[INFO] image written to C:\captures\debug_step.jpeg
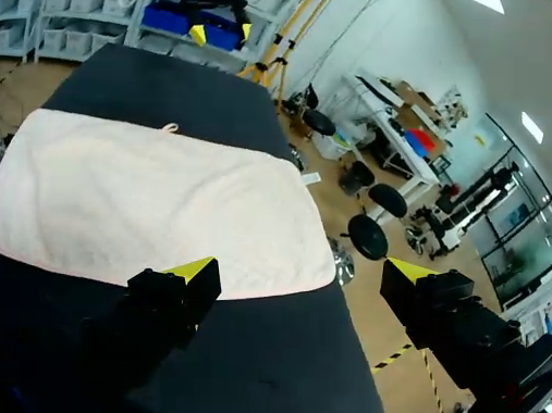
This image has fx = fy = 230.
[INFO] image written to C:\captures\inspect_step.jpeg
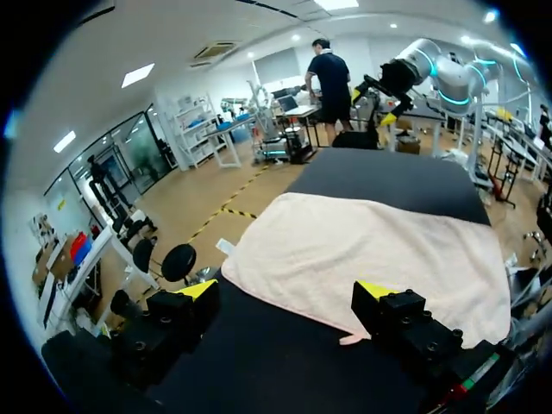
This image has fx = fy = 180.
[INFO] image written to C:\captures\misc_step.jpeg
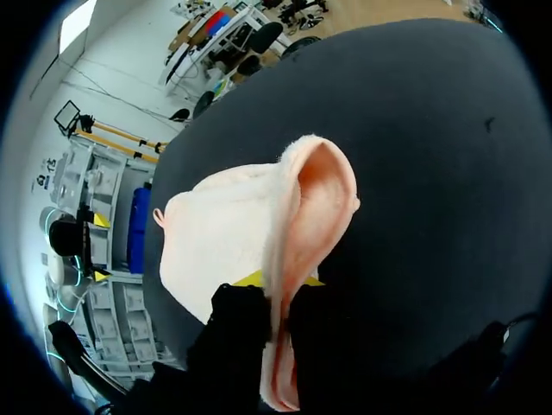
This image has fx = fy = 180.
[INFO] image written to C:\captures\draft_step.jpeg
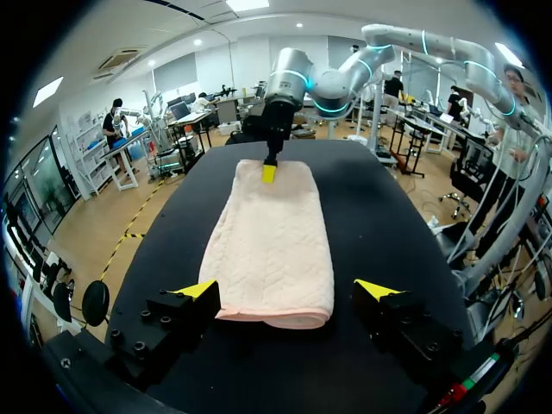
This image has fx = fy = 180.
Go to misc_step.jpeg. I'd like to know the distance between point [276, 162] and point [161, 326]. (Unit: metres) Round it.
0.6
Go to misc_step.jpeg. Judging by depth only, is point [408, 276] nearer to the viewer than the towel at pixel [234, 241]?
yes
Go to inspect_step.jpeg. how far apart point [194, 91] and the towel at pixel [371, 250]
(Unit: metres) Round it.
4.0
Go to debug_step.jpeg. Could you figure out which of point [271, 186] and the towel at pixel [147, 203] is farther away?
point [271, 186]
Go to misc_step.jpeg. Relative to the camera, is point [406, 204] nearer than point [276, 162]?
yes
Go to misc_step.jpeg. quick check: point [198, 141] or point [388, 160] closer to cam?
point [388, 160]
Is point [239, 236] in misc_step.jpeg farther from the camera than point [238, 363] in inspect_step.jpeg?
no
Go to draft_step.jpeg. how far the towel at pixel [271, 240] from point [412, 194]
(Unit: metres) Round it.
1.8
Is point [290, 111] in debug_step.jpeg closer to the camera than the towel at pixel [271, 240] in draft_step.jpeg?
no
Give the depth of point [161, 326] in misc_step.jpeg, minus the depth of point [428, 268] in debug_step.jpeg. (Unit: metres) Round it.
-1.5
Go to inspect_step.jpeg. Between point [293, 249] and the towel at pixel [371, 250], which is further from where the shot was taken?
point [293, 249]
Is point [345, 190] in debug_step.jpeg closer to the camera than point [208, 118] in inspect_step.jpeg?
yes
